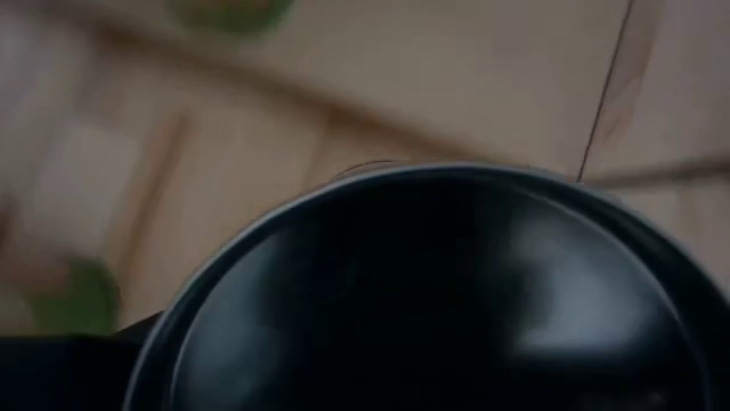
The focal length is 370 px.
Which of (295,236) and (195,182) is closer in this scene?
(295,236)

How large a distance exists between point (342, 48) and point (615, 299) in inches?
6.12

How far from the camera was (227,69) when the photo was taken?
20.7 cm

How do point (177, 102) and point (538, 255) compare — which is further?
point (177, 102)

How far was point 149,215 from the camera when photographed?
19.7 centimetres

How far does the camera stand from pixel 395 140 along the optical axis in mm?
219

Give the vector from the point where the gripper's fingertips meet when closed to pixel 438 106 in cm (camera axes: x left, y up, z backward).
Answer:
(-2.5, 7.0, -7.5)

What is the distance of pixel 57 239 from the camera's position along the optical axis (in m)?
0.189

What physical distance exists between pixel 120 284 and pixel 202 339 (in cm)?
16.9

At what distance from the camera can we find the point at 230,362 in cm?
6.0

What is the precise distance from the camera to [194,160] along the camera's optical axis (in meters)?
0.202

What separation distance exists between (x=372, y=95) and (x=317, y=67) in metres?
0.029

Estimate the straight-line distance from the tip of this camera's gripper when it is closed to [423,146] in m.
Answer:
0.126

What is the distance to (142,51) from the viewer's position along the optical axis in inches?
7.88

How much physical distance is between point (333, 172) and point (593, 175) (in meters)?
0.169

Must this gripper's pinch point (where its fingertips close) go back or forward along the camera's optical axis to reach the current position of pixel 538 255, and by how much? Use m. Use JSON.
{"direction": "back", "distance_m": 0.046}

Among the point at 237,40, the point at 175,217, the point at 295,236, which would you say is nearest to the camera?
the point at 295,236

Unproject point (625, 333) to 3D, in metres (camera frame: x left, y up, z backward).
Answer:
(-0.046, -0.022, -0.065)

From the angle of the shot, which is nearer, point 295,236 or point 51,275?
point 295,236

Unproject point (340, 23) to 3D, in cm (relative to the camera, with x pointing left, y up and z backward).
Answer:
(1.3, 8.9, -17.6)

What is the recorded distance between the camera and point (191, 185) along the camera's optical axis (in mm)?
201

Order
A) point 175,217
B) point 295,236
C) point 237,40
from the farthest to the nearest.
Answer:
1. point 175,217
2. point 237,40
3. point 295,236

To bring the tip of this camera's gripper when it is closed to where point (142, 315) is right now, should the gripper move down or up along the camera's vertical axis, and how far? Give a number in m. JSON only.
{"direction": "down", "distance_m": 0.037}

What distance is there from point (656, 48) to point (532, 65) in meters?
0.128

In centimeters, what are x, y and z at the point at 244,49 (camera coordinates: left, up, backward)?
(5.7, 7.4, -17.0)

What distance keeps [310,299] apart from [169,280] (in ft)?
0.553

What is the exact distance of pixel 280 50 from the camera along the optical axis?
0.560 ft
